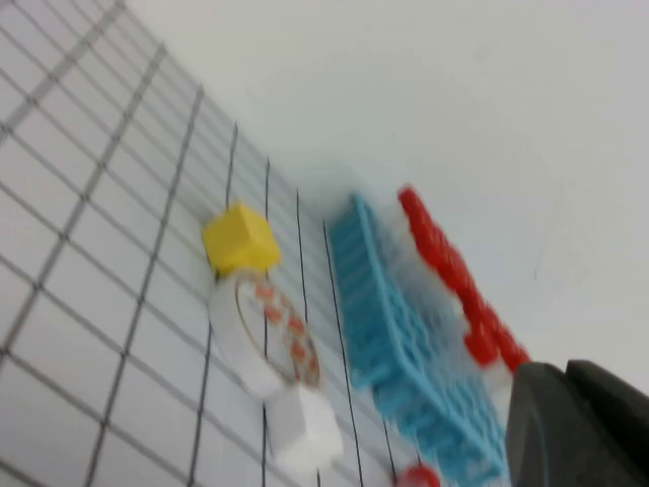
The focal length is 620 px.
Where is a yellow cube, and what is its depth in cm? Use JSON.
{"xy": [237, 238], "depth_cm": 40.0}
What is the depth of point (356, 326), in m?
0.55
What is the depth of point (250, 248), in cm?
39.8
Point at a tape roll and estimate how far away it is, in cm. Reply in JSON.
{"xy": [254, 317], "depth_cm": 41.4}
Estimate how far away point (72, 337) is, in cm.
26.4
